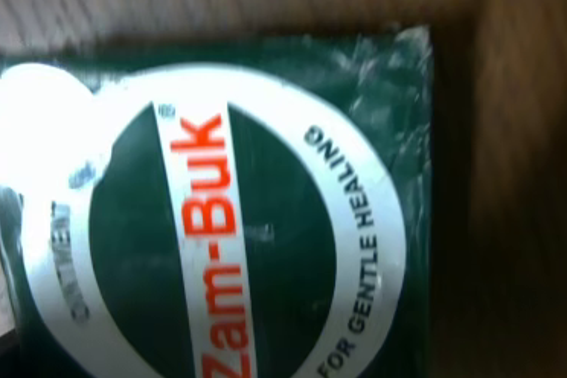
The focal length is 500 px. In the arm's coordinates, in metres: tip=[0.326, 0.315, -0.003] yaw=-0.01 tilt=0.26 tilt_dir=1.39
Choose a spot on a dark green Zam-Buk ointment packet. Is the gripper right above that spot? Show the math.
Dark green Zam-Buk ointment packet: at (208, 168)
Spot straight below the gripper: (319, 337)
Gap right in the image: about -0.016 m
Gap up in the image: about 0.037 m
Image right, in the arm's axes = (cos(yaw), sin(yaw)) = (cos(-0.01), sin(-0.01)) = (1.000, -0.010)
Image up, in the arm's axes = (-sin(yaw), cos(yaw)) = (0.010, 1.000)
Move = gap right * image right + gap up * image up = -0.016 * (1.000, -0.010) + 0.037 * (0.010, 1.000) = (-0.016, 0.037) m
Target = tip + move = (0.326, 0.315) + (-0.016, 0.037) = (0.310, 0.352) m
Length of the move = sqrt((-0.016)^2 + 0.037^2) = 0.040 m
Lined up (within 0.02 m)? 0.040 >= 0.02, so no
